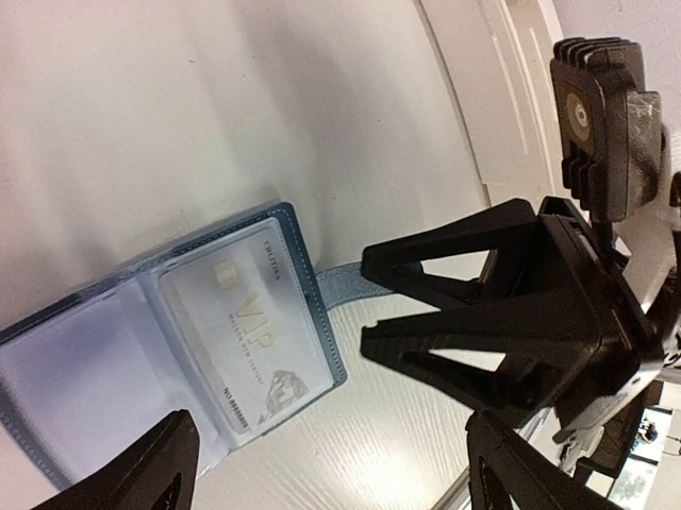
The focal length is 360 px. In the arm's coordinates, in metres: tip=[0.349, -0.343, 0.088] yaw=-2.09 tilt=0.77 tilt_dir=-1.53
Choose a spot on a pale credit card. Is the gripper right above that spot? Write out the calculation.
Pale credit card: at (235, 298)
Going straight down, the gripper lands at: (222, 358)
Offset right in the image ≈ 0.007 m
Offset up in the image ≈ 0.027 m
Image right, in the arm's axes = (cos(yaw), sin(yaw)) = (cos(-2.09), sin(-2.09)) = (-0.496, -0.868)
Image up, in the arm's axes = (-sin(yaw), cos(yaw)) = (0.868, -0.496)
Move = offset right * image right + offset up * image up = 0.007 * (-0.496, -0.868) + 0.027 * (0.868, -0.496) = (0.020, -0.019) m
New position = tip + move = (0.349, -0.343) + (0.020, -0.019) = (0.369, -0.362) m
Length of the move = sqrt(0.020^2 + (-0.019)^2) = 0.028 m
Lined up (within 0.02 m)? 0.028 >= 0.02, so no
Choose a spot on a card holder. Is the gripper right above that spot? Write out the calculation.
Card holder: at (211, 328)
Going straight down, the gripper lands at: (222, 358)
Offset right in the image ≈ -0.003 m
Offset up in the image ≈ 0.014 m
Image right, in the arm's axes = (cos(yaw), sin(yaw)) = (cos(-2.09), sin(-2.09)) = (-0.496, -0.868)
Image up, in the arm's axes = (-sin(yaw), cos(yaw)) = (0.868, -0.496)
Move = offset right * image right + offset up * image up = -0.003 * (-0.496, -0.868) + 0.014 * (0.868, -0.496) = (0.014, -0.004) m
New position = tip + move = (0.349, -0.343) + (0.014, -0.004) = (0.363, -0.347) m
Length of the move = sqrt(0.014^2 + (-0.004)^2) = 0.015 m
Lined up (within 0.02 m)? 0.015 < 0.02, so yes
